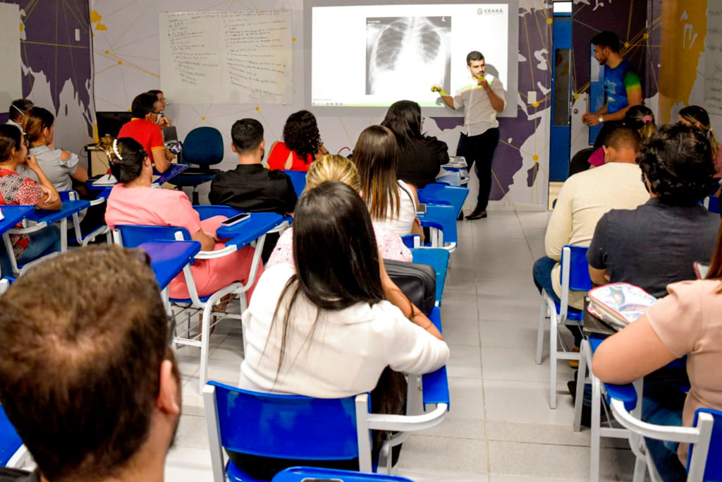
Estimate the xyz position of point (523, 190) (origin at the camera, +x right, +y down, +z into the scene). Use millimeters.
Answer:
(1736, -542, 7906)

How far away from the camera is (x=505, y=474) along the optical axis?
270 centimetres

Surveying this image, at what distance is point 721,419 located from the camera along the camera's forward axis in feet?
5.16

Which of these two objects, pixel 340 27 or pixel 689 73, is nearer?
pixel 689 73

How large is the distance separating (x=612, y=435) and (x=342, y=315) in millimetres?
1293

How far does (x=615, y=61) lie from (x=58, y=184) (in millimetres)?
4674

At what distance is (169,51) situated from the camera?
816 cm

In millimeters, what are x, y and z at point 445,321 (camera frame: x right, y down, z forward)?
(501, 478, 4398)

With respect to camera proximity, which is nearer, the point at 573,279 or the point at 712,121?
the point at 573,279

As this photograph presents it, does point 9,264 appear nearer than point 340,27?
Yes

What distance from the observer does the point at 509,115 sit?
7684mm

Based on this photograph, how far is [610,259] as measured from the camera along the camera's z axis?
258 centimetres

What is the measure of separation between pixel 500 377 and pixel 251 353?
79.3 inches

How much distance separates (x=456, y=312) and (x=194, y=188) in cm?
396

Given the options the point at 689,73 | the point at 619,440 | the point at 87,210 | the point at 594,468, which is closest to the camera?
the point at 594,468

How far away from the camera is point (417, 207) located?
3.86m

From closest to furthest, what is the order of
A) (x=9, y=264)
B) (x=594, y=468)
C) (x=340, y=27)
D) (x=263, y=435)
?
(x=263, y=435) < (x=594, y=468) < (x=9, y=264) < (x=340, y=27)

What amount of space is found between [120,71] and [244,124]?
16.1 ft

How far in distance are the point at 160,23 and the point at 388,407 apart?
713 centimetres

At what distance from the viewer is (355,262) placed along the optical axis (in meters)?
1.73

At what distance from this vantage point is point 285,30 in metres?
7.89

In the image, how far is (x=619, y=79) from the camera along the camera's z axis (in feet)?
21.2

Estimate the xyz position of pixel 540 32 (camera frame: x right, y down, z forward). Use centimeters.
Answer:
(182, -212, 751)
